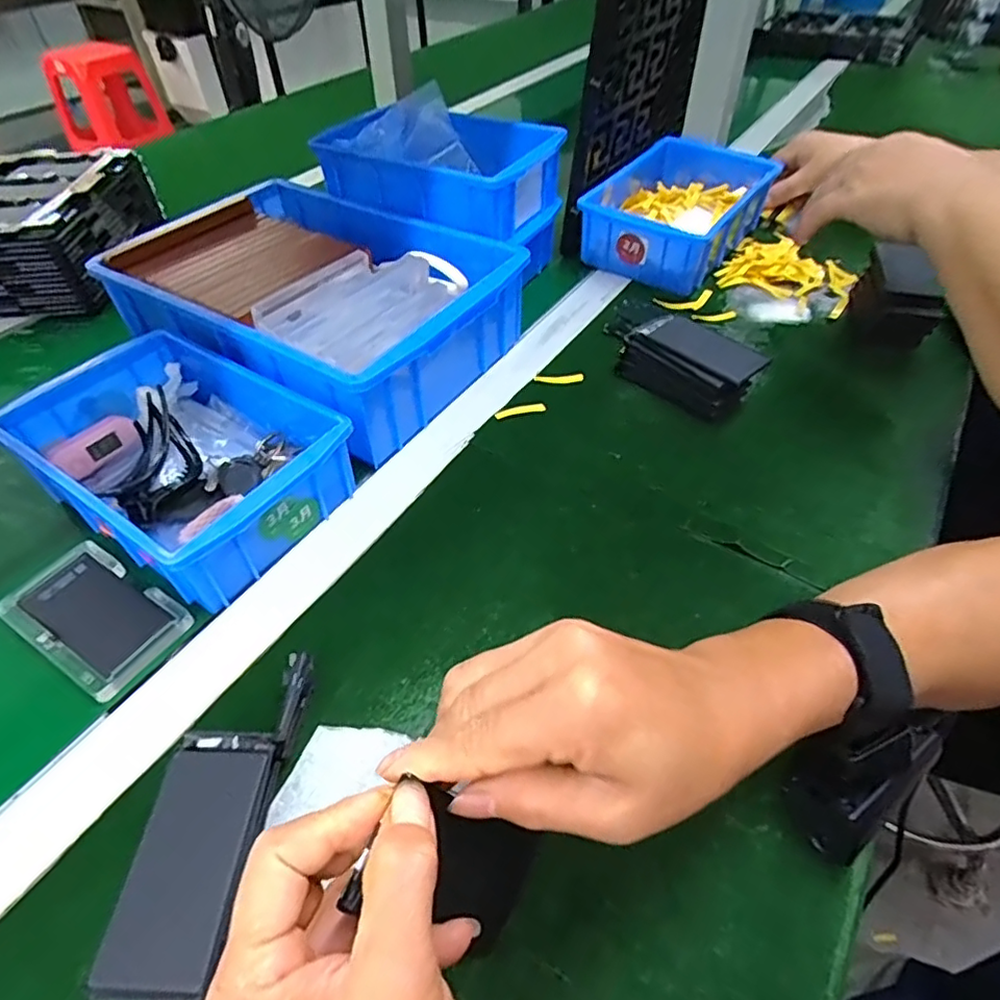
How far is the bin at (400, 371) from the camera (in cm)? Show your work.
Opposite edges: (106, 251), (424, 427)
Actual size ≈ 30.4 cm
Size in the image = √((424 − 106)² + (427 − 251)²) = 363 px
Focal length ≈ 610 px
Distance = focal length × actual size ÷ size in the image = 610 × 30.4 ÷ 363 = 51.1 cm
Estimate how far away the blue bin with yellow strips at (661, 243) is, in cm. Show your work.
Opposite edges: (595, 187), (745, 237)
Actual size ≈ 16.8 cm
Size in the image = √((745 − 595)² + (237 − 187)²) = 158 px
Distance = focal length × actual size ÷ size in the image = 610 × 16.8 ÷ 158 = 64.9 cm
